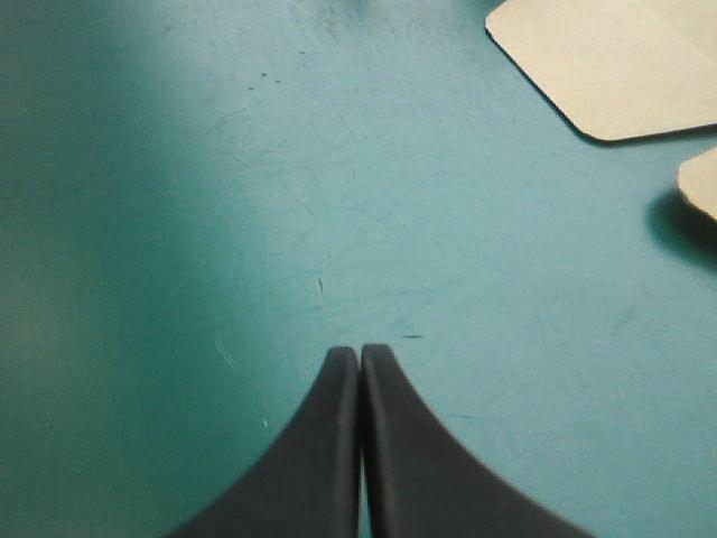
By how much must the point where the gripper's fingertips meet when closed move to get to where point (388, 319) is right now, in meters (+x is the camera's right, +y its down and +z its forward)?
(0.015, 0.006, 0.143)

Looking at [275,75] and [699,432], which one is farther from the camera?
[275,75]

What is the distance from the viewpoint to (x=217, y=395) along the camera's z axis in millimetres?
247

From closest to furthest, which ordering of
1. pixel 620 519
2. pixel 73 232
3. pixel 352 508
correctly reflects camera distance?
pixel 352 508, pixel 620 519, pixel 73 232

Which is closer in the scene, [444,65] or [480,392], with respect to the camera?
[480,392]

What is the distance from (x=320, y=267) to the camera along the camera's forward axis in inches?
10.90

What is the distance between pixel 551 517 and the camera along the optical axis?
2.40 inches

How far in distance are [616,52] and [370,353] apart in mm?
318

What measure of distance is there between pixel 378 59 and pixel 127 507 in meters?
0.274

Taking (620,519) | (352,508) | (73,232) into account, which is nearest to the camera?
(352,508)

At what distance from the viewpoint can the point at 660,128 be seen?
318 mm

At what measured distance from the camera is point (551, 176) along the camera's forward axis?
303mm

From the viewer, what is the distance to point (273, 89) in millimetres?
336

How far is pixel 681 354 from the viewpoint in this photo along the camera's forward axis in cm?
25.4

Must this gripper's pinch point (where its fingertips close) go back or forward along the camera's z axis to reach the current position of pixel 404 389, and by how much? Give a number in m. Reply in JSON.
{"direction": "back", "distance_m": 0.024}

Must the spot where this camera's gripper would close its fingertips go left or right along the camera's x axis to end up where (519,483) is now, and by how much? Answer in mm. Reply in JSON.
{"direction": "right", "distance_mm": 66}

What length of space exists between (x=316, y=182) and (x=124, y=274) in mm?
108

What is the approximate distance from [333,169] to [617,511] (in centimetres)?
20.6

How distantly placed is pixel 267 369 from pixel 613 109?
24.5cm

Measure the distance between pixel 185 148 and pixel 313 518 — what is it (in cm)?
28.1

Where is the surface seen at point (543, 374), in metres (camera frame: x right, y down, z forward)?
(0.085, 0.060, 0.250)

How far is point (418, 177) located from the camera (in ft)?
0.996

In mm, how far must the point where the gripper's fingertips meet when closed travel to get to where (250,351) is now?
146

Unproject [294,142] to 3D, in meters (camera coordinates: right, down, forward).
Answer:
(-0.034, -0.056, 0.316)

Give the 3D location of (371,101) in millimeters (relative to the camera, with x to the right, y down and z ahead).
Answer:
(10, -84, 331)

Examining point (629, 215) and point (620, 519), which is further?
point (629, 215)

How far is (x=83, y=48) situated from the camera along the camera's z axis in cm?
35.3
